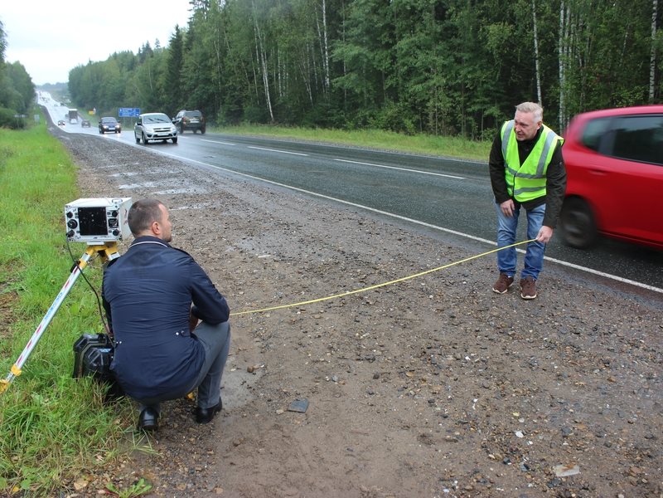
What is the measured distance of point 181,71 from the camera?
72062mm

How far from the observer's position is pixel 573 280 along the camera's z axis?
5.54 m

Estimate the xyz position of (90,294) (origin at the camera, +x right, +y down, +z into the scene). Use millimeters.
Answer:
(-2508, 471, 5336)

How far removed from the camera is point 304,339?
14.7ft

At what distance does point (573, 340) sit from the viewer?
4203mm

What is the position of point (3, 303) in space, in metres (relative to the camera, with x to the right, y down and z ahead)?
(-3.32, 0.55, 5.18)

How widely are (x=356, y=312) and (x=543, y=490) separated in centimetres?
255

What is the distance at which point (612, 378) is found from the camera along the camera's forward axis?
12.0 ft

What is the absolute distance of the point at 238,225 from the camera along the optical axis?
858cm

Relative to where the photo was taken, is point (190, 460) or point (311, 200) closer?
point (190, 460)

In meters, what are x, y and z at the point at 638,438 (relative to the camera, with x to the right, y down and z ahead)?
(1.81, 1.11, 3.01)

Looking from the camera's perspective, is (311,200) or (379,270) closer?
(379,270)

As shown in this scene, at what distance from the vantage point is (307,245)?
23.6ft

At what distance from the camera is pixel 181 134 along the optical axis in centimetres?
4072

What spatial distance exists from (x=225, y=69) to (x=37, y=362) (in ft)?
206

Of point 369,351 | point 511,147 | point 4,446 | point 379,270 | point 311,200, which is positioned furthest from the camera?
point 311,200

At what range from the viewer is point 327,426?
328cm

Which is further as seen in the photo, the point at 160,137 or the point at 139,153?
the point at 160,137

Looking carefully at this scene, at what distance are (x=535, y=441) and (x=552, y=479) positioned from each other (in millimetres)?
321

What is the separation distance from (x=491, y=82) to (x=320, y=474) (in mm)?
29114

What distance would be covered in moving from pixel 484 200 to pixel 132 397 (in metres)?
8.25

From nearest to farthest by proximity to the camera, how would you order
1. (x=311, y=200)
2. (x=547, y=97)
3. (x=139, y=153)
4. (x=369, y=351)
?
(x=369, y=351)
(x=311, y=200)
(x=139, y=153)
(x=547, y=97)

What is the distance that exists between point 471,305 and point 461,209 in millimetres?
4458
